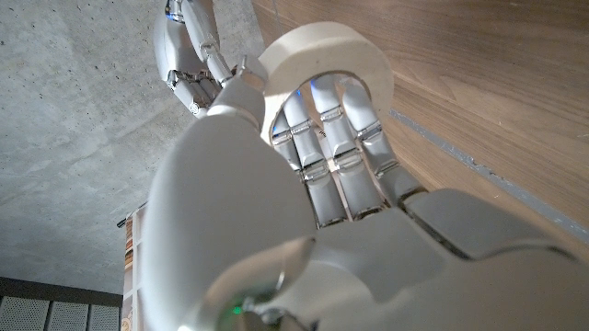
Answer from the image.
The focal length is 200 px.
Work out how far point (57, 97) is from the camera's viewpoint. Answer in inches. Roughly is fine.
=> approximately 27 inches
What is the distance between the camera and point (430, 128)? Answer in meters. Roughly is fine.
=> approximately 0.36 meters
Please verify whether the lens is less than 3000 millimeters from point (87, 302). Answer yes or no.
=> yes
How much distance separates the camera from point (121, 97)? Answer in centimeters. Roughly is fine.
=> approximately 78 centimeters
